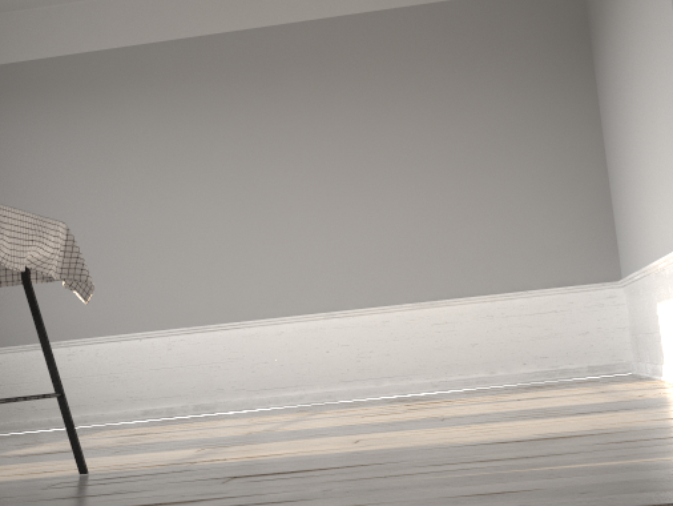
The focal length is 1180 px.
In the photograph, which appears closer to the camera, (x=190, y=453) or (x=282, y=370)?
(x=190, y=453)

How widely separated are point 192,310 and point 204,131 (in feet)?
4.10

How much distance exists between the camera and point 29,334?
324 inches

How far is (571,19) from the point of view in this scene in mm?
7880

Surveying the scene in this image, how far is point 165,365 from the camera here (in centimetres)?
807

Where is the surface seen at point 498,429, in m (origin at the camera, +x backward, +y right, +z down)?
(-3.75, 0.51, 0.56)

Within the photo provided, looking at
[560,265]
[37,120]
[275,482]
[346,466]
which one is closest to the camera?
[275,482]

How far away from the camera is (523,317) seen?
7767 millimetres

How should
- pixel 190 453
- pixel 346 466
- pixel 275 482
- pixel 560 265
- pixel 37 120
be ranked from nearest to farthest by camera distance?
pixel 275 482 < pixel 346 466 < pixel 190 453 < pixel 560 265 < pixel 37 120

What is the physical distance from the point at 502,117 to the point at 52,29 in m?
3.26

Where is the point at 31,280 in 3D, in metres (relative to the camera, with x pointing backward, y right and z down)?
(-3.72, -0.97, 0.09)

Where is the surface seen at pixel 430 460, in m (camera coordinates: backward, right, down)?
(-2.91, 0.23, 0.51)

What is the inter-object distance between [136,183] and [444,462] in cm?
574

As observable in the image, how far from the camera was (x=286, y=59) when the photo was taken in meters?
8.13

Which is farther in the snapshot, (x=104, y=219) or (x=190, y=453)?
(x=104, y=219)

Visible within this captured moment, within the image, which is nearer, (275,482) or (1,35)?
(275,482)

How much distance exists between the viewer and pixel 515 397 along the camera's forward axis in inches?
231

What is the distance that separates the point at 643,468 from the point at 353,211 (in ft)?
18.9

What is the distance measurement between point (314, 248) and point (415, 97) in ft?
4.04

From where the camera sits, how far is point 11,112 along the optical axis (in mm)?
8374

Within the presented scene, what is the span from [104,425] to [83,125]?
2107mm

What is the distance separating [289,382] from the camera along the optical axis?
7946 millimetres

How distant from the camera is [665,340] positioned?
602 cm
